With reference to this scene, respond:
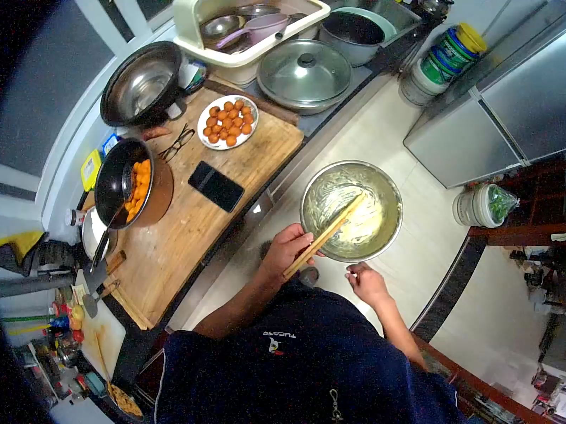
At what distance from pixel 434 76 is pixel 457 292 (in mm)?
1689

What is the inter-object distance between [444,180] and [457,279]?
0.805 meters

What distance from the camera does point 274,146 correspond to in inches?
22.67

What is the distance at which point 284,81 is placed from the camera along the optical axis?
58.1 cm

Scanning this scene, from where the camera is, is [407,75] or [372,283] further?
[407,75]

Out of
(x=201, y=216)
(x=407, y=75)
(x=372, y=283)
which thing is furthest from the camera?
(x=407, y=75)

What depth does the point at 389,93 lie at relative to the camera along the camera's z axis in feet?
4.723

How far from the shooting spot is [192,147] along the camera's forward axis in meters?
0.592

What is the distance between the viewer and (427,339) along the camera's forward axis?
3.918ft

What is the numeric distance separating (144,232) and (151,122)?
0.339 m

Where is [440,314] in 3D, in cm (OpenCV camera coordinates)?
(119.3, 81.4, 121.0)

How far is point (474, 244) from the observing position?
4.047 ft

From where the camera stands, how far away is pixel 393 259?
5.176 ft

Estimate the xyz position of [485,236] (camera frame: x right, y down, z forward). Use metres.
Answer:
(1.635, 0.200, 1.184)

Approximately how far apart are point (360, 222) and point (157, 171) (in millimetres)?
578

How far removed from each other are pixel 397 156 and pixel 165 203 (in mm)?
1574

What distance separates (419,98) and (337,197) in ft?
5.013

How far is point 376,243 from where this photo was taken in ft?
1.304

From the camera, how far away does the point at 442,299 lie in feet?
4.035

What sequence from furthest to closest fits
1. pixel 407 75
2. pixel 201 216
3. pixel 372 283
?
pixel 407 75 > pixel 201 216 > pixel 372 283

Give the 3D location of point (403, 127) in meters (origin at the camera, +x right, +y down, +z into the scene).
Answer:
(0.925, -0.682, 1.423)

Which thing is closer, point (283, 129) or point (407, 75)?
point (283, 129)
